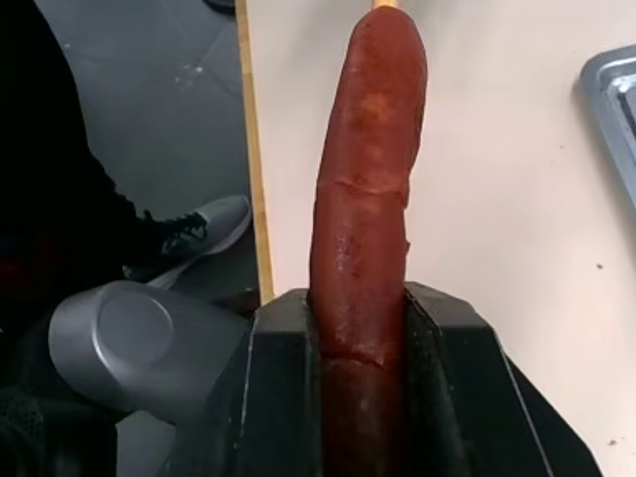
- How far is the spot at pixel (320,196) from where the picture was taken? Give it in inches. Roughly is fine. Say it as you would aloud.
- four inches
- Need depth of the spot at pixel (406,320) from the camera. Give it in inches. Roughly is fine. Say it as you would aloud.
- three inches
- what is distance of the spot at pixel (515,86) to the camera
Give it in inches. Roughly is fine. Say it as you would aloud.
- twelve inches
- Which one is closer to the lens, the spot at pixel (115,404) or the spot at pixel (52,443), in this image?
- the spot at pixel (52,443)
- Tell me the distance between the camera and the spot at pixel (520,123). Give it in inches. Roughly is fine. Say it as you would aloud.
- twelve inches
- Is the spot at pixel (292,60) more distant from the camera than 10 inches?
- yep
